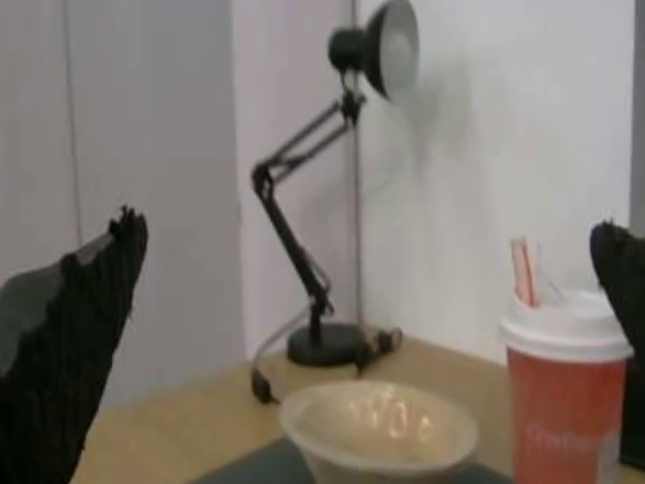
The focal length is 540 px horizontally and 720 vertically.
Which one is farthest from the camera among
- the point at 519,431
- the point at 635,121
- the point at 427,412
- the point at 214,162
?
the point at 214,162

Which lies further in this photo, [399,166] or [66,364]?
[399,166]

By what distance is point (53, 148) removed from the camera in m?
1.103

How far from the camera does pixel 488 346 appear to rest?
91.7cm

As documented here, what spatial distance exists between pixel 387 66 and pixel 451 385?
1.249 feet

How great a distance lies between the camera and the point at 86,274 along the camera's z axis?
0.096 meters

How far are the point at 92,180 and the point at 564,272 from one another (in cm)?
94.5

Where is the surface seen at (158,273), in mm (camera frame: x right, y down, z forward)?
(-390, 56, 1269)

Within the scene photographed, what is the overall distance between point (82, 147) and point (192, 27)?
0.351m

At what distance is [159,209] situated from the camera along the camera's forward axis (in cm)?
126.1

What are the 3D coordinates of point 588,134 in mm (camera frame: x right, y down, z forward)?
(386, -118, 768)

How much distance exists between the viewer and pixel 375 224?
1.106 m

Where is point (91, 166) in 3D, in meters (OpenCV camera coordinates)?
(-0.501, -0.124, 1.154)

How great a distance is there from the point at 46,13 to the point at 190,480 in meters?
0.840

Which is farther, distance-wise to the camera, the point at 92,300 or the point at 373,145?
the point at 373,145

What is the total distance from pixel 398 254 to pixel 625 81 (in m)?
0.466

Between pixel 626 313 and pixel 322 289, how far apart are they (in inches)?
34.08

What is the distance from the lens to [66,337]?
8.9cm

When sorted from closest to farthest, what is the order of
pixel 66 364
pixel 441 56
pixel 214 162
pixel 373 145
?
1. pixel 66 364
2. pixel 441 56
3. pixel 373 145
4. pixel 214 162

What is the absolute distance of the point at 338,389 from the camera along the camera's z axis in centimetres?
62.5

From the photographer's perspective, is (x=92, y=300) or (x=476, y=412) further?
(x=476, y=412)

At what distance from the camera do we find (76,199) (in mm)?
1137

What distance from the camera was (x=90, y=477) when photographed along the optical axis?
61.3 cm
